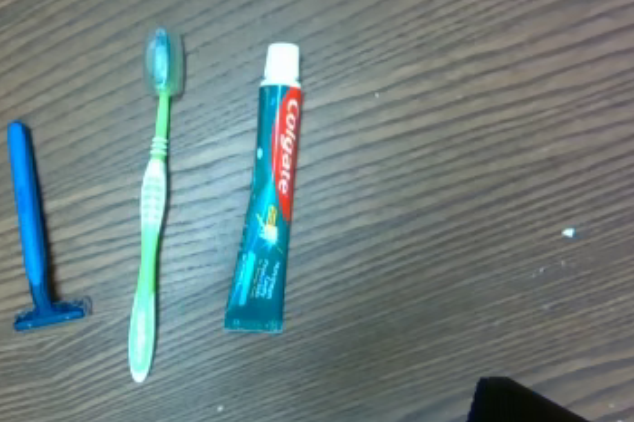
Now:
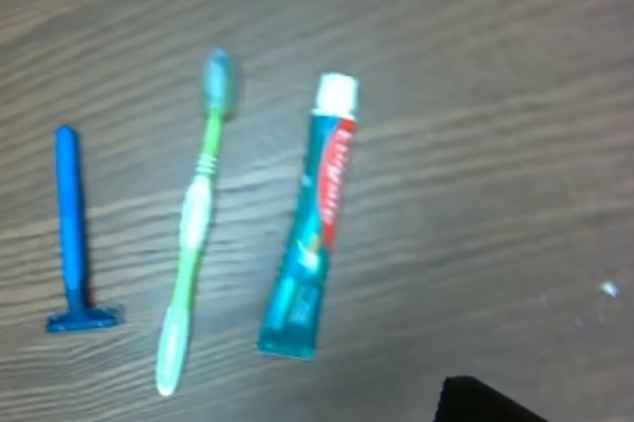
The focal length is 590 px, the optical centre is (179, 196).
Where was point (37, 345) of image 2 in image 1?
[7, 344]
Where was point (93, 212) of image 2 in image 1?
[51, 206]
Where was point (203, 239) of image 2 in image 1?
[162, 223]
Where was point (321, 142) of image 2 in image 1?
[271, 112]
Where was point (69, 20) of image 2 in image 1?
[9, 14]
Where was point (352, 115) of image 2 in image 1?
[298, 82]
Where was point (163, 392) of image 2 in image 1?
[137, 378]
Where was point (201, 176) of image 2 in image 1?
[155, 159]
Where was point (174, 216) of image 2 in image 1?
[132, 202]
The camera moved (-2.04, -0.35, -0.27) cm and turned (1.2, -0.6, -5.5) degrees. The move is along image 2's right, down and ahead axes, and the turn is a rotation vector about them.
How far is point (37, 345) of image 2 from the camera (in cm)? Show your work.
Same point in image 1: (7, 344)
Lens distortion: small
Without the rotation = (7, 344) rotated by (-1.2, 0.6, 5.5) degrees = (-1, 340)
Shift in x = -1 - 37 = -38 px
Pixels from centre = -1 - 179 = -180 px
Depth = (focal length * move right - pixels from centre * move ahead) / shift = (590 * (-2.04) - (-180) * (-0.27)) / (-38) = (-1203.6 - 48.6) / (-38) = -1252.2 / (-38) = 33.0 cm
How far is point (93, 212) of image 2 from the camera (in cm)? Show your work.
Same point in image 1: (51, 206)
Lens distortion: small
Without the rotation = (51, 206) rotated by (-1.2, 0.6, 5.5) degrees = (56, 206)
Shift in x = 56 - 93 = -37 px
Pixels from centre = 56 - 179 = -123 px
Depth = (focal length * move right - pixels from centre * move ahead) / shift = (590 * (-2.04) - (-123) * (-0.27)) / (-37) = (-1203.6 - 33.21) / (-37) = -1236.81 / (-37) = 33.4 cm
